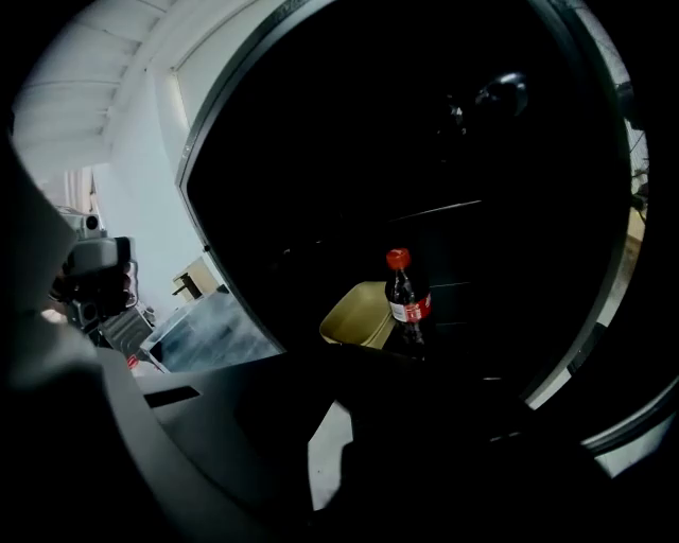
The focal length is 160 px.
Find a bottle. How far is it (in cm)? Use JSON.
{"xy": [408, 295], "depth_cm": 19.2}
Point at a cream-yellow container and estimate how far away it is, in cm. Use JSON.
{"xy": [362, 319], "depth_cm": 32.9}
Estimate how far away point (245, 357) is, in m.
0.796
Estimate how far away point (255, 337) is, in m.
0.917
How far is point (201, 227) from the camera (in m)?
0.163
